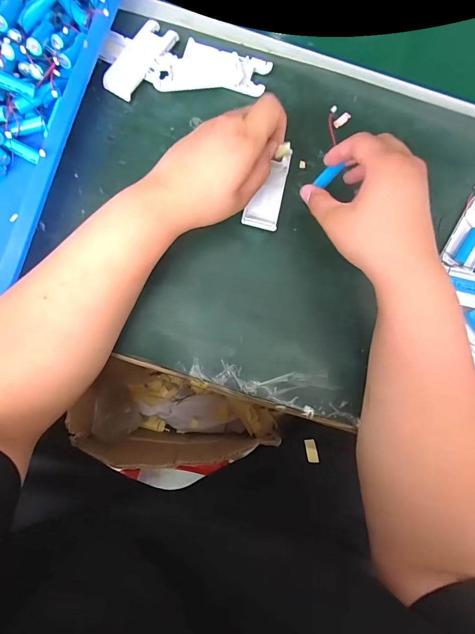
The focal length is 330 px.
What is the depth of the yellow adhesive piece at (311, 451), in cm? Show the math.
Edges: (309, 439), (314, 463)
Physical size ≈ 3.8 cm
Size in the image = sqrt((314 - 309)^2 + (463 - 439)^2) = 25 px
Distance = focal length * physical size / size in the image = 330 * 3.8 / 25 = 50.2 cm
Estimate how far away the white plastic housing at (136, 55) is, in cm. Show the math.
Edges: (172, 30), (117, 97)
Physical size ≈ 10.2 cm
Size in the image = sqrt((172 - 117)^2 + (97 - 30)^2) = 87 px
Distance = focal length * physical size / size in the image = 330 * 10.2 / 87 = 38.7 cm
